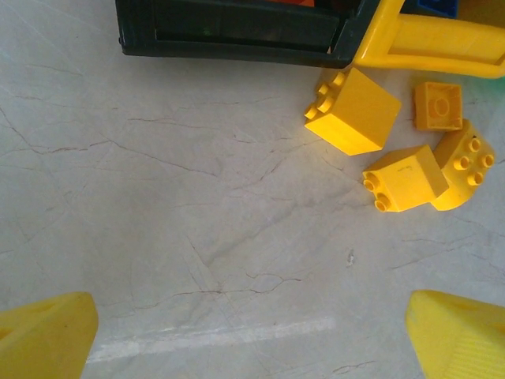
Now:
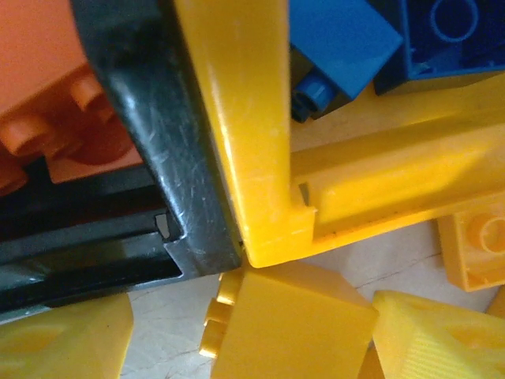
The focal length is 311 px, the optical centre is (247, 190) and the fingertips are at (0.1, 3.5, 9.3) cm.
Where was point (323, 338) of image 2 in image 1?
[379, 107]
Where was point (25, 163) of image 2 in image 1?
out of view
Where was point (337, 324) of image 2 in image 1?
[385, 103]
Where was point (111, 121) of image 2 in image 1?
out of view
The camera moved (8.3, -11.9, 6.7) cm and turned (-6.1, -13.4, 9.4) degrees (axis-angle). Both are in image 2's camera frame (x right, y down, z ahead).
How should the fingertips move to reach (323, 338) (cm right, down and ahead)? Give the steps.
Match in image 1: (379, 107)
Lens distortion: small
With the camera's turn undone = (379, 107) rotated by (6.1, 13.4, -9.4) degrees = (462, 24)
Disparity in y = 24 - 338 = -314 px
Pixels from centre = 24 - 190 = -166 px
Depth = (focal length * move down - pixels from centre * move ahead) / disparity = (311 * (-11.9) - (-166) * 6.7) / (-314) = (-3700.9 - (-1112.2)) / (-314) = -2588.7 / (-314) = 8.2 cm
Right of the camera = (x - centre x) * depth / focal length = (323 - 247) * 8.2 / 311 = 2.0 cm
Down from the camera = (y - centre y) * depth / focal length = (338 - 190) * 8.2 / 311 = 3.9 cm
From the fingertips = (right, down, depth) - fingertips = (2.0, 3.9, 8.2) - (0.1, 3.5, 9.3) = (1.9, 0.4, -1.1) cm
If I closed now, would that point be between the fingertips? yes
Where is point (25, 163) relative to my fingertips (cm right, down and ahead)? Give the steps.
Match in image 1: out of view, so can't triangulate
Depth by eye ~ 7.9 cm
Right of the camera = (x - centre x) * depth / focal length = (25 - 247) * 7.9 / 311 = -5.6 cm
Down from the camera = (y - centre y) * depth / focal length = (163 - 190) * 7.9 / 311 = -0.7 cm
From the fingertips = (right, down, depth) - fingertips = (-5.6, -0.7, 7.9) - (0.1, 3.5, 9.3) = (-5.7, -4.2, -1.4) cm
If I closed now, would that point be between the fingertips? no
